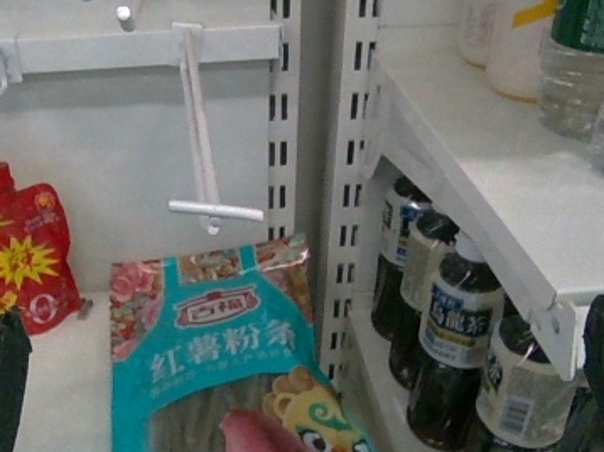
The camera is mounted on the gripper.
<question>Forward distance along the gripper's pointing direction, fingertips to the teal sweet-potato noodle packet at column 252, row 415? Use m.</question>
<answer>The forward offset of the teal sweet-potato noodle packet at column 252, row 415 from the gripper's fingertips along the approach axis is 0.264 m.</answer>
